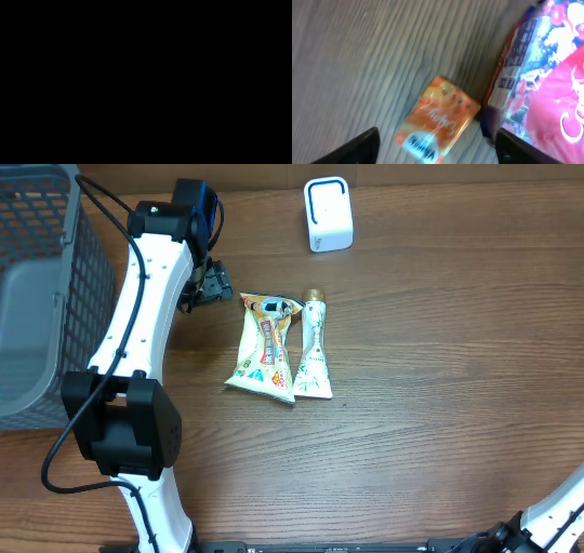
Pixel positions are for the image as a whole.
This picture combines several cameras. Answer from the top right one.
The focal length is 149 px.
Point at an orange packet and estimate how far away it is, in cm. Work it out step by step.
Location: (438, 119)
Edges: (412, 155), (460, 89)
Size in pixels = √((460 - 412)² + (155 - 89)²) = 82 px
True size ≈ 7.4 cm
Depth = focal length · true size / size in pixels = 149 · 7.4 / 82 = 13.4 cm
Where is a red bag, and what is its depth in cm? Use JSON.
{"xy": [547, 82], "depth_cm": 10.2}
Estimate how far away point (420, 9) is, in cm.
16.3
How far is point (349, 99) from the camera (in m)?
0.165
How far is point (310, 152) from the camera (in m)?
0.166
